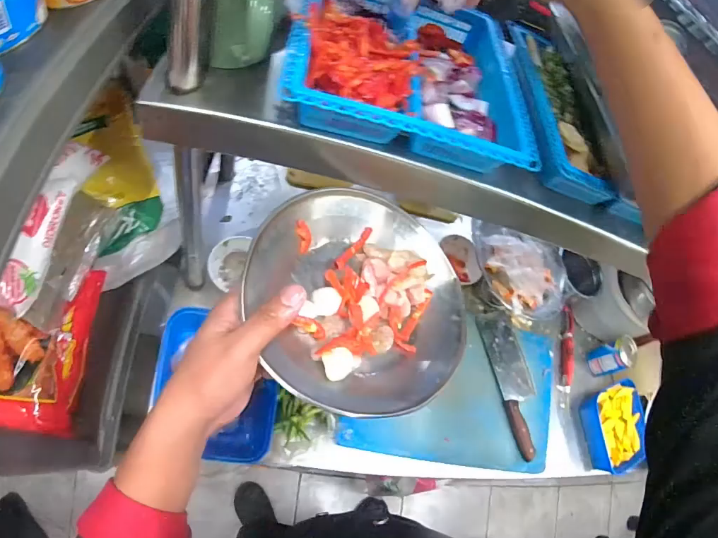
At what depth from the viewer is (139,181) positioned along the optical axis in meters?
0.53

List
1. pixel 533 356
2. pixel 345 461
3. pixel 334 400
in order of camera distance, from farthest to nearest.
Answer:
1. pixel 533 356
2. pixel 345 461
3. pixel 334 400

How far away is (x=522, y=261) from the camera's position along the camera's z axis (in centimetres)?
74.7

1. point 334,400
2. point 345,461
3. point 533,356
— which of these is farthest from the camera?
point 533,356

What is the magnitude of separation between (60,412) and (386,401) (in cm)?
38.7

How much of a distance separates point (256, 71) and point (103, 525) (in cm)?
40.8

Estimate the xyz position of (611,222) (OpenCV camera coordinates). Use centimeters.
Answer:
(30.1, -6.0, 45.6)

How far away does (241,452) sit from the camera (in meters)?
0.55

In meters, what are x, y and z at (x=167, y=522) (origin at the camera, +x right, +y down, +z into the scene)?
(-0.154, 0.202, 0.282)

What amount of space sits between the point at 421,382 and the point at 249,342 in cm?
15.6

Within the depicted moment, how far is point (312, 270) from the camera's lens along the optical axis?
37.9cm

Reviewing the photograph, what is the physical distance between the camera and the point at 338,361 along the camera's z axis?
336 mm

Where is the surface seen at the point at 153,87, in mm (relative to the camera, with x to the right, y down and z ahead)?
(-178, -163, 329)

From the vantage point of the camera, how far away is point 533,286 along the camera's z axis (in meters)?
0.76

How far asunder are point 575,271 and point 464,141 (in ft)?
2.25

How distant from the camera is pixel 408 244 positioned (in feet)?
1.36

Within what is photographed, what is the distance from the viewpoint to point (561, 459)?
80.2cm

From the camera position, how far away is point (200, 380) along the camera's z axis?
0.28 m

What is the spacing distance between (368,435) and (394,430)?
0.05 m

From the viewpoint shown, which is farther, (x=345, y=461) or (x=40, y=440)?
(x=345, y=461)

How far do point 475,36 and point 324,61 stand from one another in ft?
0.75
